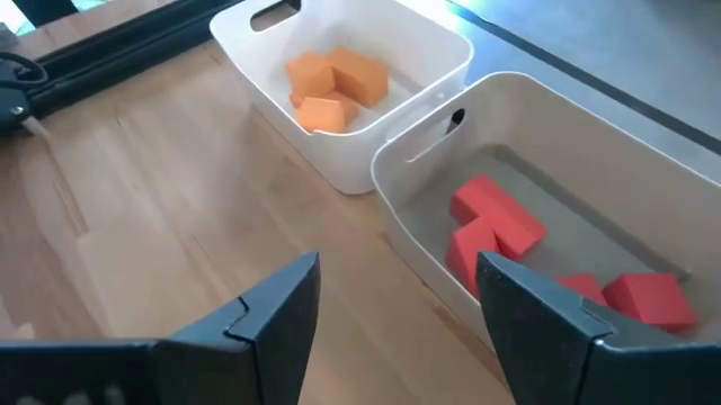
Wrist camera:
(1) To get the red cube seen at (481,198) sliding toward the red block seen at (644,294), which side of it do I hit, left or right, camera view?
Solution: left
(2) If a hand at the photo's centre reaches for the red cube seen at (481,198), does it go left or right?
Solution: right
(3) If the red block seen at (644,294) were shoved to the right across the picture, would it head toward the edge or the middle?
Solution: the edge
